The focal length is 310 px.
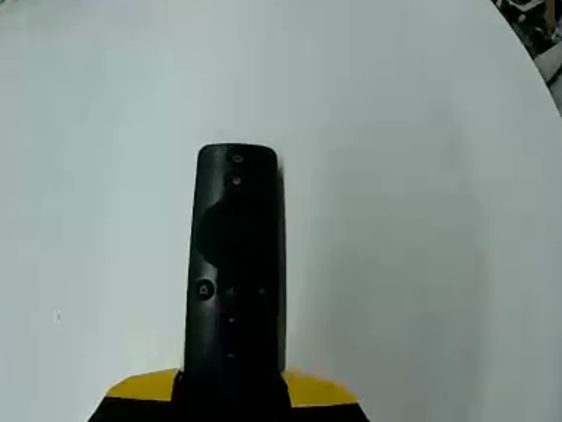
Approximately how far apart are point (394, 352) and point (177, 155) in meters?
0.148

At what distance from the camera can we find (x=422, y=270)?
0.144 metres

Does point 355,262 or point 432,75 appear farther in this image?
point 432,75

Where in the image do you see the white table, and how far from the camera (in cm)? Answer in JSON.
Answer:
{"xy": [364, 92], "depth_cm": 17.6}

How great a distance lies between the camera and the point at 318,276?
0.456ft

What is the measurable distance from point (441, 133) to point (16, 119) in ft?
0.957

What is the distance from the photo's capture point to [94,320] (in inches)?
4.83

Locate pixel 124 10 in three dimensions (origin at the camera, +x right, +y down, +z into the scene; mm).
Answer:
(-122, -170, 193)

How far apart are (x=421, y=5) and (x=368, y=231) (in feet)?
0.777

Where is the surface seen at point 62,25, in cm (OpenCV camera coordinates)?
(-18.9, -17.3, 18.9)

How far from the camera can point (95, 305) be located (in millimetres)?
125

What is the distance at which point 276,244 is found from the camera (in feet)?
0.405

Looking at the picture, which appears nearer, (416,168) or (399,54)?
(416,168)

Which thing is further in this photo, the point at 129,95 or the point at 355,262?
the point at 129,95

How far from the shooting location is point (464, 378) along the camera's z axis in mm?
127

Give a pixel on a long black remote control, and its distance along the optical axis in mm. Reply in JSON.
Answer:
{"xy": [235, 308], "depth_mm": 109}

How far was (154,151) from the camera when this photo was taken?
0.153 meters

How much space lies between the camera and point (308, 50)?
0.184 meters

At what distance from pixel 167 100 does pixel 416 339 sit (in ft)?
0.615
